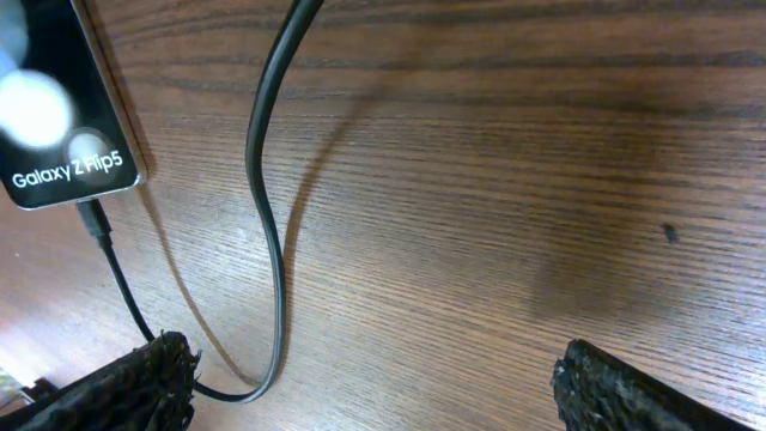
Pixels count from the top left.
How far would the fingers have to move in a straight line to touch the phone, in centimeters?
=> Estimated at 19.1cm.
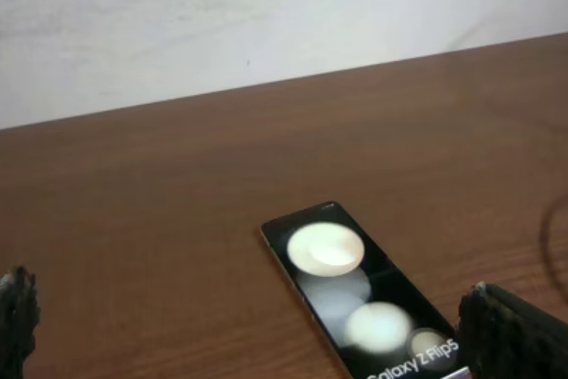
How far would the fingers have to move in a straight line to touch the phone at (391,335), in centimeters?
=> Estimated at 21.5cm.
